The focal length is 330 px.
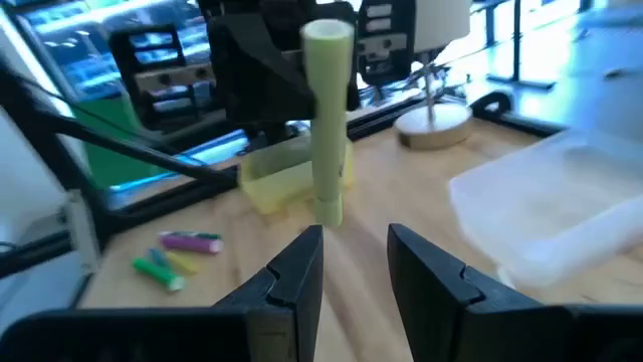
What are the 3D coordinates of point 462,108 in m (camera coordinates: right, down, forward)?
(0.255, -0.137, 0.615)

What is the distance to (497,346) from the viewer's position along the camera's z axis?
48 millimetres

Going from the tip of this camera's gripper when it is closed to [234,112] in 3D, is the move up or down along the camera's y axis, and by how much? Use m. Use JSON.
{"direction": "up", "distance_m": 0.057}

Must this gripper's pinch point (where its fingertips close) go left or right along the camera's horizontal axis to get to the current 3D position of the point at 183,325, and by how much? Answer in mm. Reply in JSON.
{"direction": "left", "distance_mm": 26}

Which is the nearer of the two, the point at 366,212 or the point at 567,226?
the point at 567,226

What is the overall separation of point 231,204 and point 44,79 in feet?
11.157

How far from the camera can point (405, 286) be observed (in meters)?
0.086

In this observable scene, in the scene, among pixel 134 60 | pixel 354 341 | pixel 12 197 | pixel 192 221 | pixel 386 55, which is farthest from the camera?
pixel 12 197

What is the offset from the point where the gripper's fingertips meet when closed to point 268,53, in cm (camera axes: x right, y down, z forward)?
(-3.9, -7.9, 4.6)

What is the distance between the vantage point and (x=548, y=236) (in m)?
0.340

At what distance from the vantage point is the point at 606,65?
2.874 m

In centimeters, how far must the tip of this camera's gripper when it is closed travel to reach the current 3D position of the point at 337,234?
33.5

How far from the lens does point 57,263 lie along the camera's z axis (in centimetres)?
57.3

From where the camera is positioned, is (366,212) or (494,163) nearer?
(494,163)

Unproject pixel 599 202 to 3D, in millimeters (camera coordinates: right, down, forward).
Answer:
(304, 25, 360)

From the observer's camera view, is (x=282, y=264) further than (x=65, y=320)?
Yes

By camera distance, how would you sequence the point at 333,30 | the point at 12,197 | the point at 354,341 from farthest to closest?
the point at 12,197, the point at 354,341, the point at 333,30

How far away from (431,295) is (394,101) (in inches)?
30.20

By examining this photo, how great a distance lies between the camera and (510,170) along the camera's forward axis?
0.378 m

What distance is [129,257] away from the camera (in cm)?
53.1

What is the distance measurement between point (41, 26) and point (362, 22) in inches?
149.45

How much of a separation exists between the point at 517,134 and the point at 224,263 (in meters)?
0.512

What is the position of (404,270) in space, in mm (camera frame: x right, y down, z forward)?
(20, 24, 86)

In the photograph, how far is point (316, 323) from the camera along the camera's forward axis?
8.7cm

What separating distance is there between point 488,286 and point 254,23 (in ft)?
0.536

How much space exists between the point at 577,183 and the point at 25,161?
397.4cm

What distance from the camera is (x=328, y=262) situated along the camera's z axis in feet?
1.306
